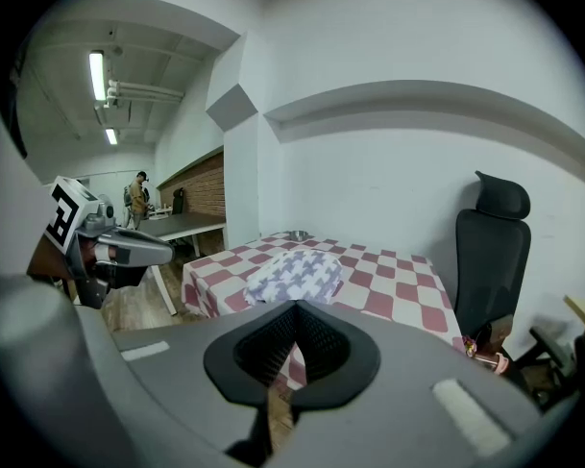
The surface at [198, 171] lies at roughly 67.4 in from the camera.
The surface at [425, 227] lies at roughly 20.6 in from the camera.
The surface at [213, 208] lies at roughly 63.6 in from the camera.
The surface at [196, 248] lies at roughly 81.4 in from the camera.
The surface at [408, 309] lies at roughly 10.4 in from the camera.
